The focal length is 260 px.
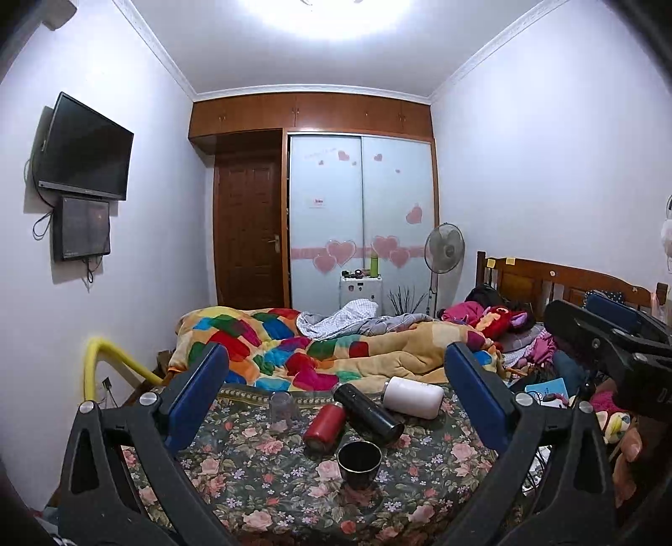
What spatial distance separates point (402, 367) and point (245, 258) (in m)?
2.442

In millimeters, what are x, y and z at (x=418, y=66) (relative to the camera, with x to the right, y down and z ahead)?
(711, -1776, 1639)

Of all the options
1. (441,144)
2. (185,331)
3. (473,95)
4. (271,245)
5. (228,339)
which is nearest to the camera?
(228,339)

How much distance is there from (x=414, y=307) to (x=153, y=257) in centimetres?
239.6

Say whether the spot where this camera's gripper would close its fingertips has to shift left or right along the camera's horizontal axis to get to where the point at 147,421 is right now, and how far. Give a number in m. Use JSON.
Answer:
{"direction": "left", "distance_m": 0.061}

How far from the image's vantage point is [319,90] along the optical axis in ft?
6.879

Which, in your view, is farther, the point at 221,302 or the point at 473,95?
the point at 221,302

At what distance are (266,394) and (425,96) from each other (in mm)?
2948

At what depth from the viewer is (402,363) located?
0.885 m

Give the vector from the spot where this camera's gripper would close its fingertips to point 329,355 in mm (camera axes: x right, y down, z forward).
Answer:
(-29, 308, 881)

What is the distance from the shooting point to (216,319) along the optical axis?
1.040 meters

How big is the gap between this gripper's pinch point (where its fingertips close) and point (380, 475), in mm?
420

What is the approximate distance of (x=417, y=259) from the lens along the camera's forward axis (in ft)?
8.179

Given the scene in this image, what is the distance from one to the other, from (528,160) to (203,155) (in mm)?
3099

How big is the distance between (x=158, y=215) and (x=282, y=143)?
128.0cm

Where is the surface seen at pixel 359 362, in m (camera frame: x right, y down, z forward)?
(0.089, 0.348, 0.938)

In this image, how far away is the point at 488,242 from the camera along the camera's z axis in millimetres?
1692

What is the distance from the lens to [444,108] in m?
2.001

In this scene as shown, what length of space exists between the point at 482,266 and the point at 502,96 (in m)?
1.277

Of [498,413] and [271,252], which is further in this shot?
[271,252]

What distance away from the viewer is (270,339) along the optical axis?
1.148m

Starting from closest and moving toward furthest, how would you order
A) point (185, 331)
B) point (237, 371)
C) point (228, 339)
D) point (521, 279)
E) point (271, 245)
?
point (237, 371)
point (228, 339)
point (185, 331)
point (521, 279)
point (271, 245)

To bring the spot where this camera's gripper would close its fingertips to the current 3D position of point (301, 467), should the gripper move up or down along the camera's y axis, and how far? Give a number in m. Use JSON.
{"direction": "down", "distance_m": 0.341}

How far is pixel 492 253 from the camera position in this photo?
5.415 ft

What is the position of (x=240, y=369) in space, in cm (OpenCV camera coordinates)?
(-33.5, 34.4, 81.2)

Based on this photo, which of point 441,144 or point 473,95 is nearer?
point 473,95

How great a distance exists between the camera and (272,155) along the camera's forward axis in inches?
108.45
